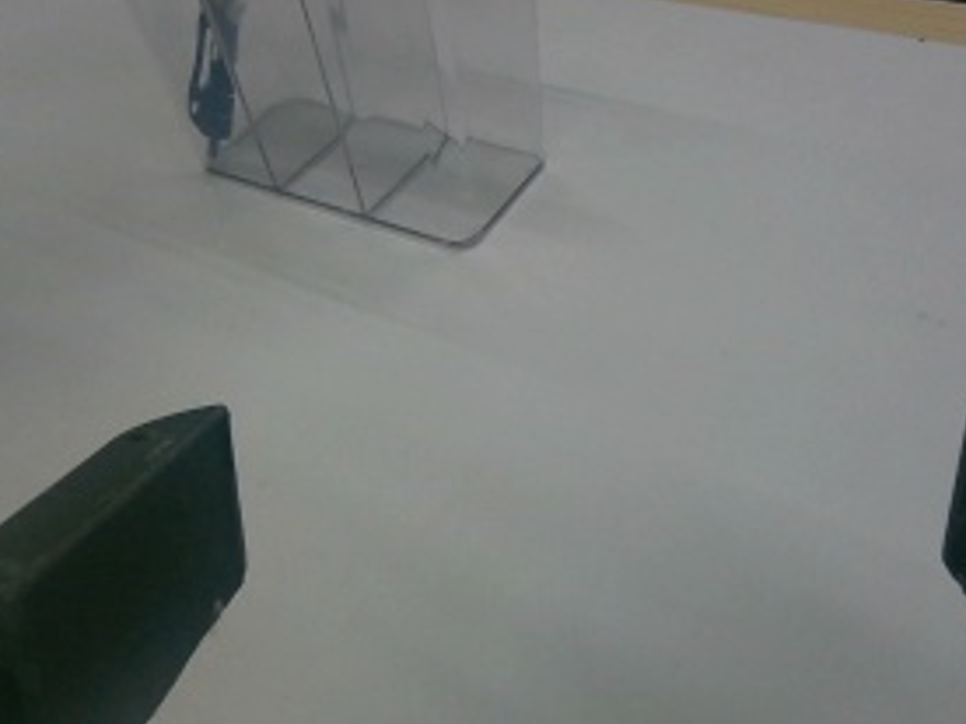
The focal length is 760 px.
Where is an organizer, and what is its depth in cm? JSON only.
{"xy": [376, 89], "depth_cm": 21.9}
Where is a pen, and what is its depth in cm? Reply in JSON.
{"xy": [211, 64], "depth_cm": 24.7}
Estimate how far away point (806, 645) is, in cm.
16.3
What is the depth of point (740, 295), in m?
0.232
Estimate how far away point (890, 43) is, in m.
0.318
